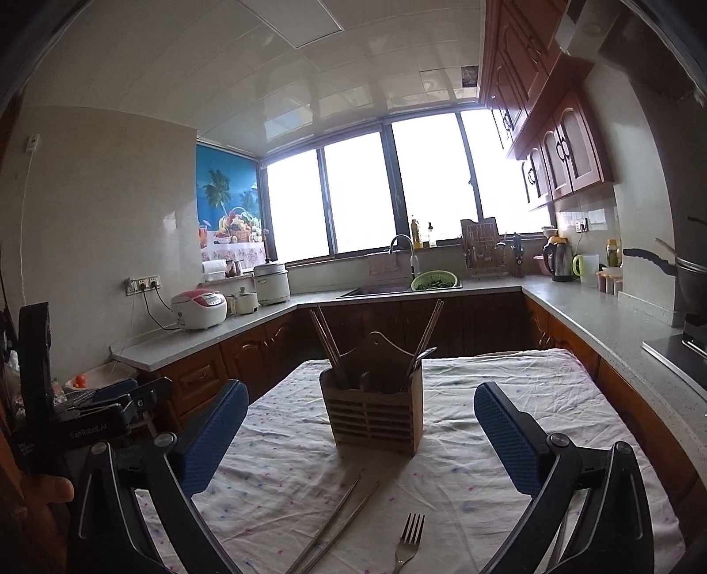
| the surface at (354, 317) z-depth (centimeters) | 169.9 |
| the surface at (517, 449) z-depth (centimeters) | 6.9 |
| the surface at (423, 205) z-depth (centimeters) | 214.0 |
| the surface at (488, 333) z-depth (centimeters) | 142.8 |
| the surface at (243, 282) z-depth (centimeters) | 211.0 |
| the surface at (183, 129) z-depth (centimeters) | 140.7 |
